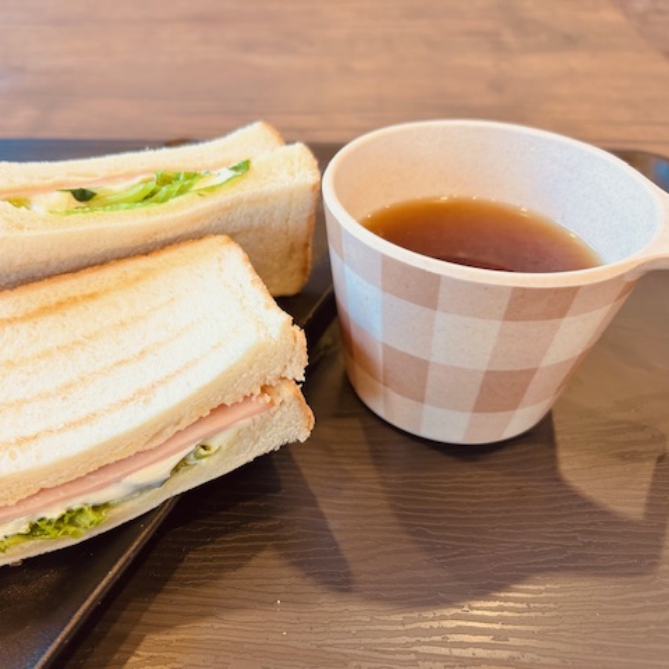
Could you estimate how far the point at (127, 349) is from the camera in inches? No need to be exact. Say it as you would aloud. twelve inches
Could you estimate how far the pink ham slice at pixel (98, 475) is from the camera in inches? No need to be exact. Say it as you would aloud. eleven inches
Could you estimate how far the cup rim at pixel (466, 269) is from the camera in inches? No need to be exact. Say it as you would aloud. ten inches
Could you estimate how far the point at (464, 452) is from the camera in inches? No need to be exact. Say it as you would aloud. twelve inches
